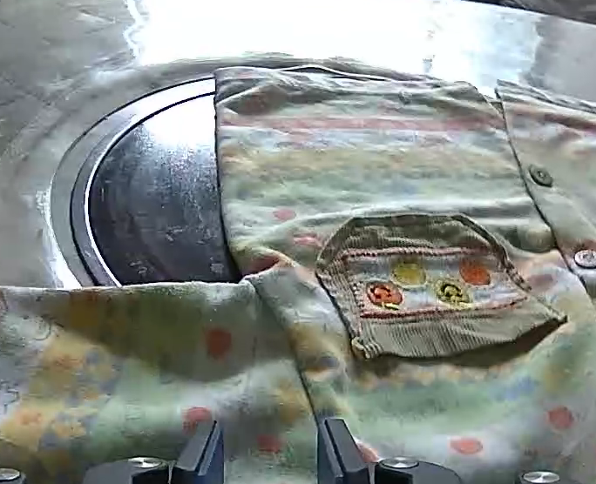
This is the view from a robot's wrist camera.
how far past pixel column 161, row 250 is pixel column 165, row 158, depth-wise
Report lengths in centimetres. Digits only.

5.1

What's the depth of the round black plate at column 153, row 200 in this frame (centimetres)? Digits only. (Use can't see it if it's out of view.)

26.3

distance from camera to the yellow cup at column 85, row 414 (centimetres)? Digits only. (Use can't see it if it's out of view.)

can't see it

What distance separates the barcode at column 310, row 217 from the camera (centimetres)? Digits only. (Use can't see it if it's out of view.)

can't see it

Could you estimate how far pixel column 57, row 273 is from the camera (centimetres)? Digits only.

21.9

